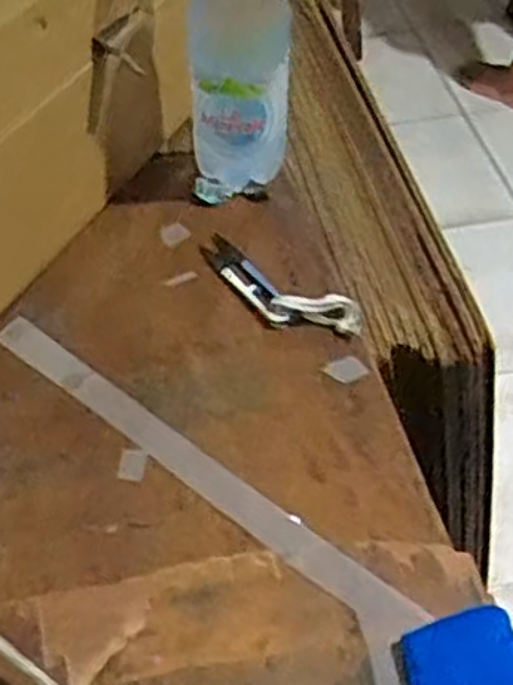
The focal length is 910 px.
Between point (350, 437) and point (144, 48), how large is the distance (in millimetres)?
373

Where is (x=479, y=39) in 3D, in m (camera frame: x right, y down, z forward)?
(0.616, -0.838, 2.483)

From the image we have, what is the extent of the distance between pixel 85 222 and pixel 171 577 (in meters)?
0.336

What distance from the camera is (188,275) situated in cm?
77.1

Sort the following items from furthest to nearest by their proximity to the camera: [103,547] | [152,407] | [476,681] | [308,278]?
[308,278] → [152,407] → [103,547] → [476,681]

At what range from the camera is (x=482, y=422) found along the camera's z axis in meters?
0.777

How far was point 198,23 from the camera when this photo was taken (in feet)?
2.354

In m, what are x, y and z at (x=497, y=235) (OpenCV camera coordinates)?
(0.525, -0.235, 1.994)

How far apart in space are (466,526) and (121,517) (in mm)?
303

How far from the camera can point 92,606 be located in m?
0.591

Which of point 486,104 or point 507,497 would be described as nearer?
point 507,497

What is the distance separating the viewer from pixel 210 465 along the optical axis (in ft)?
2.135

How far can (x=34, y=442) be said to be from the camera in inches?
26.25

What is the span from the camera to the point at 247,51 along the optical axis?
738 mm

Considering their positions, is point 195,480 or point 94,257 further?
point 94,257

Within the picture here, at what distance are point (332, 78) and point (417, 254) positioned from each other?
0.288 meters

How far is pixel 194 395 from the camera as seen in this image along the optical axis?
0.692m

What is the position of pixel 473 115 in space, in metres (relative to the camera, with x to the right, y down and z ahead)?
(0.546, -0.573, 2.274)

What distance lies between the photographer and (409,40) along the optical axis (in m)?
2.475

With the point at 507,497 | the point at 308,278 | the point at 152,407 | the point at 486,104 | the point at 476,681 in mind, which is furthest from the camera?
the point at 486,104

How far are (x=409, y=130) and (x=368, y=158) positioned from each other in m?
1.383

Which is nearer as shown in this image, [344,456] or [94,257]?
[344,456]

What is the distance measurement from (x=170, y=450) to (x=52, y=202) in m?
0.251
